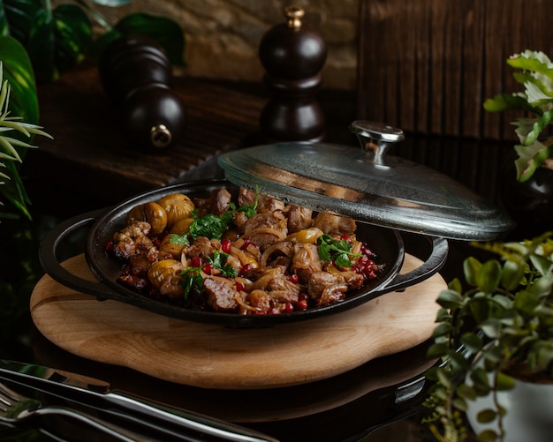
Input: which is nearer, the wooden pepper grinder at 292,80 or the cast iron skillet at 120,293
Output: Out of the wooden pepper grinder at 292,80 and the cast iron skillet at 120,293, closest to the camera is the cast iron skillet.
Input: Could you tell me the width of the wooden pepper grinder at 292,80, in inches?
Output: A grasp on the wooden pepper grinder at 292,80 requires a jaw opening of about 2.2 inches.
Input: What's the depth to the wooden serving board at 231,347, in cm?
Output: The wooden serving board at 231,347 sits 91.0 centimeters from the camera.
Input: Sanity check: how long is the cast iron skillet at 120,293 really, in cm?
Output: The maximum extent of the cast iron skillet at 120,293 is roughly 30.2 centimeters.
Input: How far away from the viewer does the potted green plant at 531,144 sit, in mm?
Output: Along the camera's viewing axis, the potted green plant at 531,144 is 1034 millimeters out.
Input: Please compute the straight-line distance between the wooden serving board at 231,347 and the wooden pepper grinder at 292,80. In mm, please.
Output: The actual distance between the wooden serving board at 231,347 and the wooden pepper grinder at 292,80 is close to 396 millimeters.
